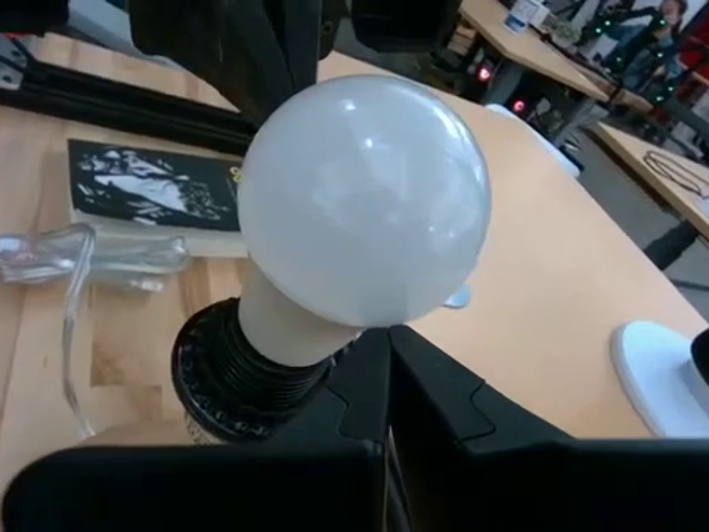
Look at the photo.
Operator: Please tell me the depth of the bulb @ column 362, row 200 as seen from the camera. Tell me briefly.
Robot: Somewhere near 10.3 cm.
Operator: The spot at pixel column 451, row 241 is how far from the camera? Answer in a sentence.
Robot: The depth is 10.9 cm.
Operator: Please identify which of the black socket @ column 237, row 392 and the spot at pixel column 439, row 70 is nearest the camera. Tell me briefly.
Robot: Closer: the black socket @ column 237, row 392
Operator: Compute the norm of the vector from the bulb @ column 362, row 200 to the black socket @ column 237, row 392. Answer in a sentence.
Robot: That's roughly 10.9 cm.
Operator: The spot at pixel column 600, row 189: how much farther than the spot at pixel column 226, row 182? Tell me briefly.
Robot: 294.2 cm behind.
